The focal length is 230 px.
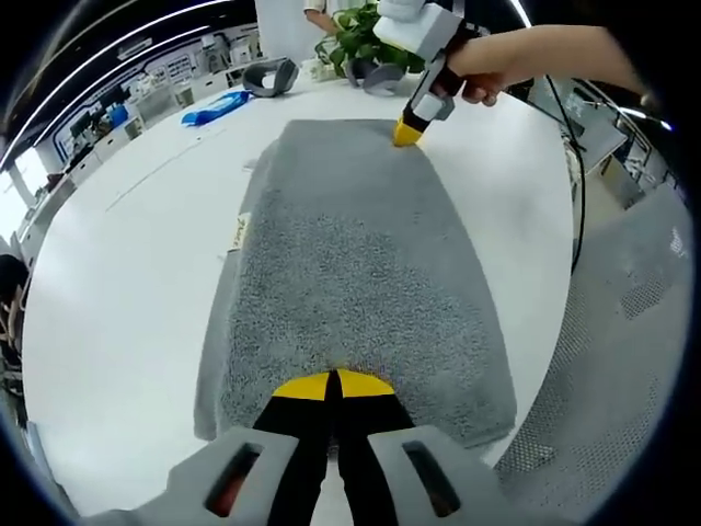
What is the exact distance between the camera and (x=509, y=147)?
31.0cm

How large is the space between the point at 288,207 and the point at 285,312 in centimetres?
8.2

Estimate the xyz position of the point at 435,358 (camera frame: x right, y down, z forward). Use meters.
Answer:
(0.048, 0.048, 0.108)

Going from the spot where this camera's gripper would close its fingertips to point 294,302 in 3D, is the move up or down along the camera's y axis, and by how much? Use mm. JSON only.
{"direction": "up", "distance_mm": 30}

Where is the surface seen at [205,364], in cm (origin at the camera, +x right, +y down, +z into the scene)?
(-8.4, 6.0, 11.5)

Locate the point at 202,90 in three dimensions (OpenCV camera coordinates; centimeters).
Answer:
(-145.9, -183.0, 154.2)

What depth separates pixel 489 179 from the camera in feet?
0.778

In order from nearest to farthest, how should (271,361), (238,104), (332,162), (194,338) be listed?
(271,361), (194,338), (332,162), (238,104)

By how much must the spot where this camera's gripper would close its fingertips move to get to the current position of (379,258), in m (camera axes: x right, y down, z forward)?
(0.025, -0.056, 0.018)

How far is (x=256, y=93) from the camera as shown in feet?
1.536

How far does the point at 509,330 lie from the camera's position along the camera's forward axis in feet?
0.442

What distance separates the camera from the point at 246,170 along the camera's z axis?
247 millimetres

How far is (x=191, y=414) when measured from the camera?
0.104m

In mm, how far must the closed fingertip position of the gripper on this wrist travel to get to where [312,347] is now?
19

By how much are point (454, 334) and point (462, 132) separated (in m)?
0.378

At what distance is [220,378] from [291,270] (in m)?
0.077

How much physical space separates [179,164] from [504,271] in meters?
0.459

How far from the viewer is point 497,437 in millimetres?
81

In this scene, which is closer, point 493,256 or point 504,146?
point 493,256

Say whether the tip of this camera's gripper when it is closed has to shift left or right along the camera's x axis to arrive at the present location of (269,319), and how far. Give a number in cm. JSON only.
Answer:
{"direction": "left", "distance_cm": 3.7}

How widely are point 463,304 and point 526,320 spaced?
0.249ft

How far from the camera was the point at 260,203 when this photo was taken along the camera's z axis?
0.559 feet

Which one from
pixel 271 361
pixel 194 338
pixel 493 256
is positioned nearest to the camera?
pixel 271 361

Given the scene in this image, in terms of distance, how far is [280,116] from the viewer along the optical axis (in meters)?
0.356

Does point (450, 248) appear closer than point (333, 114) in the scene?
Yes

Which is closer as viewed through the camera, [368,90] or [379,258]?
[379,258]

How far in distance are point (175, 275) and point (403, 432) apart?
0.662ft
